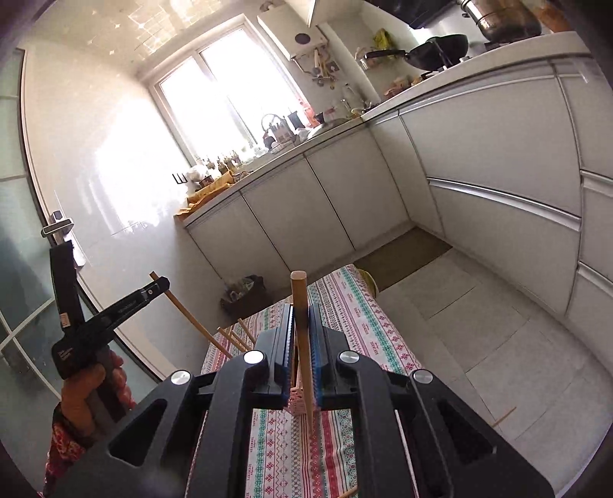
Input: need distance the surface at (285,148) to the surface at (147,113)
Answer in meters. Leave out the unit.
Output: 1.19
Input: Quick one: depth of the surface at (295,184), in meters? Leave out the unit.
Output: 1.24
Input: Work out how far the surface at (285,148) is from the camera's viewpoint. Answer in meters. Leave out the unit.
Output: 1.55
